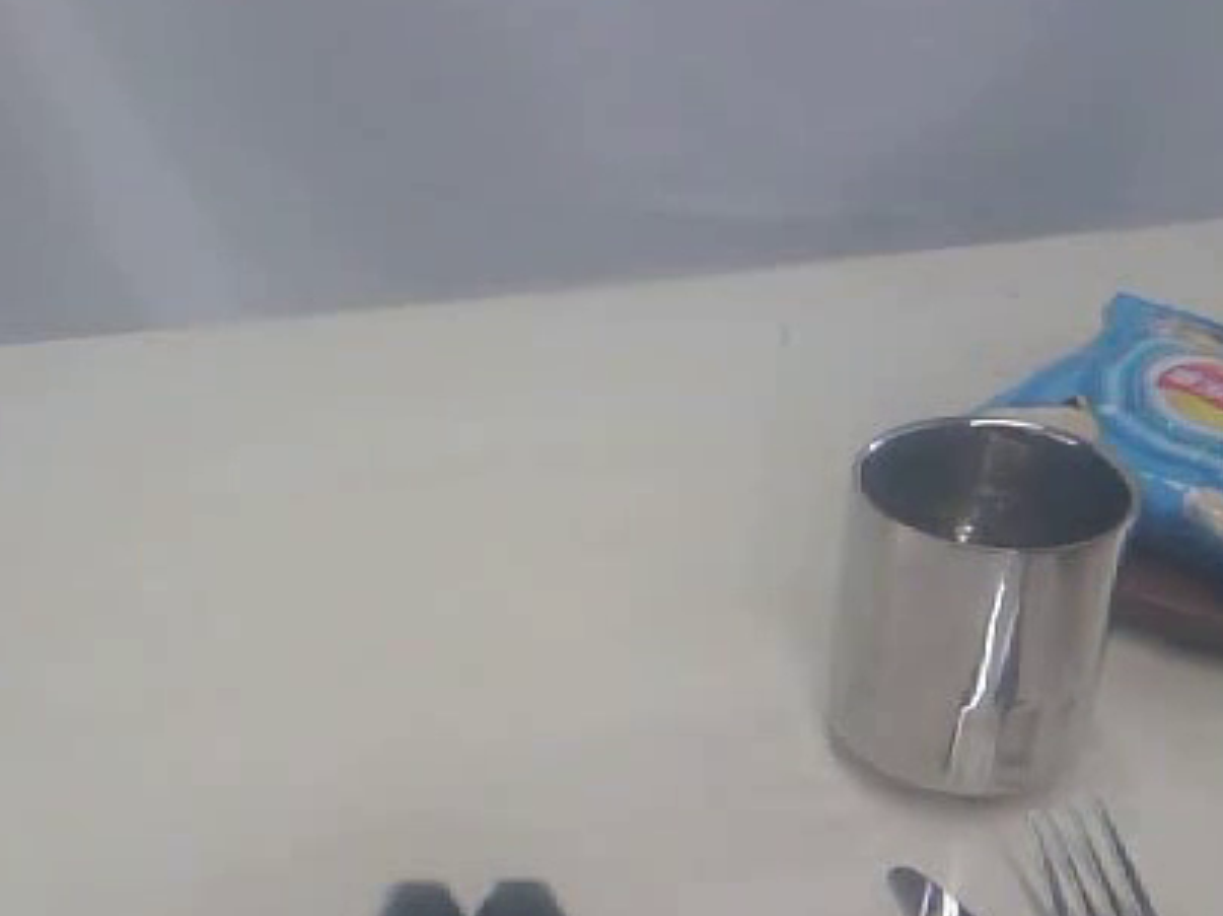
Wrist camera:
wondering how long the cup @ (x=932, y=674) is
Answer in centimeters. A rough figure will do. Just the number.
10

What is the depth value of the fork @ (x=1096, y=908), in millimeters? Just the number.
353

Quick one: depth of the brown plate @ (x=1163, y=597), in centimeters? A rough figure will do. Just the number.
44

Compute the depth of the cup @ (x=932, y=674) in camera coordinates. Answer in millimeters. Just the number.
366

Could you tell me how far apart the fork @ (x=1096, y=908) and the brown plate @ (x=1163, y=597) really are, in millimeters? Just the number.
130

